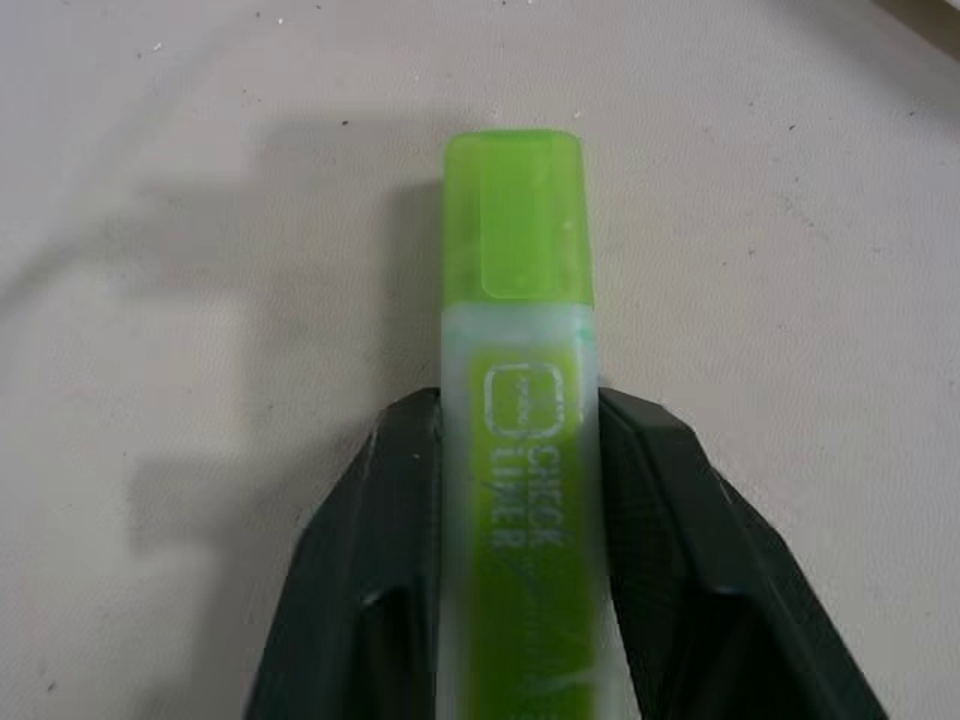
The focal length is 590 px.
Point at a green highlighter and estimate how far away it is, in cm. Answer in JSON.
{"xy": [525, 599], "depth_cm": 8.1}
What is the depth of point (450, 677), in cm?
8.1
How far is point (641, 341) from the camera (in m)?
0.103
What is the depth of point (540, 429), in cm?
8.8
